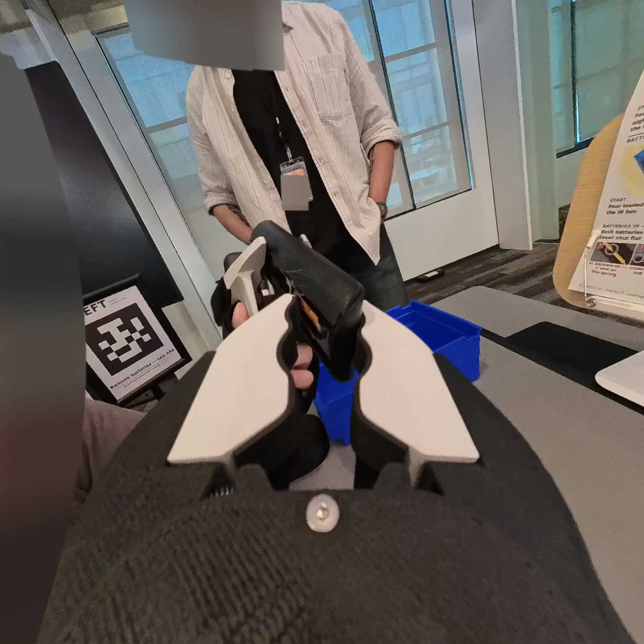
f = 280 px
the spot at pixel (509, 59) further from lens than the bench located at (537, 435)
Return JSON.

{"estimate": true}

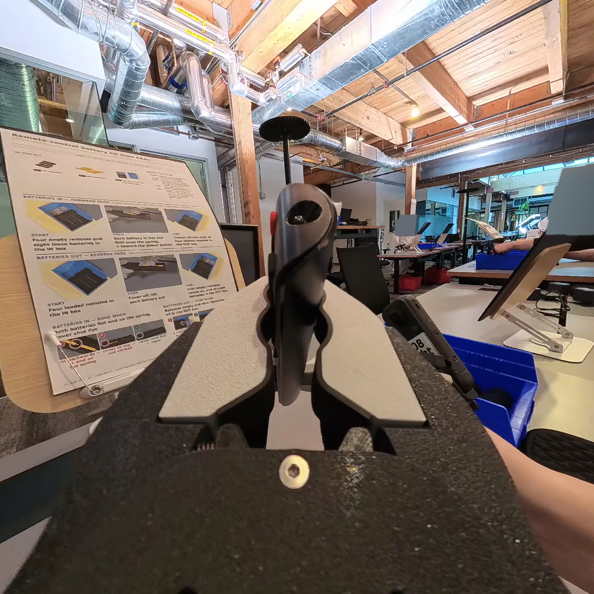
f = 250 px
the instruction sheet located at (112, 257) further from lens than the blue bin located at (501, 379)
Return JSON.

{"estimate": false}

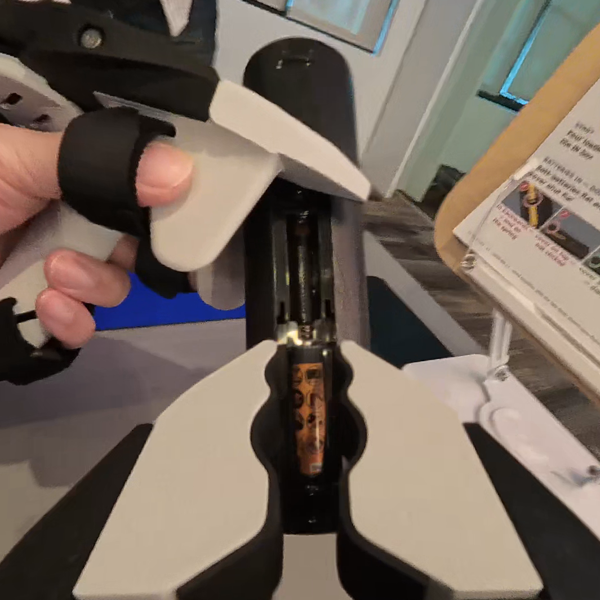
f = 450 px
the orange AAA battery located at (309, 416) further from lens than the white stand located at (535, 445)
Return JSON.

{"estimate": false}

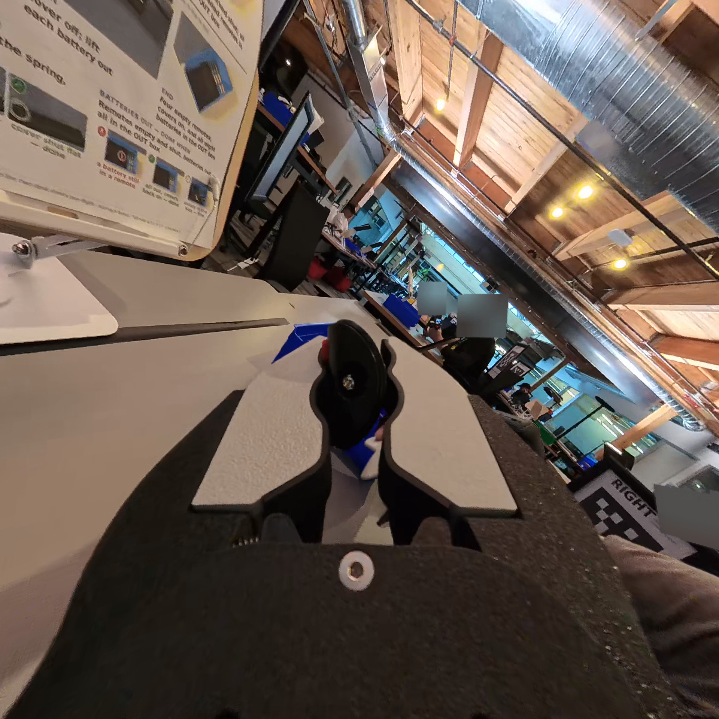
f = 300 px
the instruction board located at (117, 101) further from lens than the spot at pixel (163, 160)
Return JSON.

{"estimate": false}

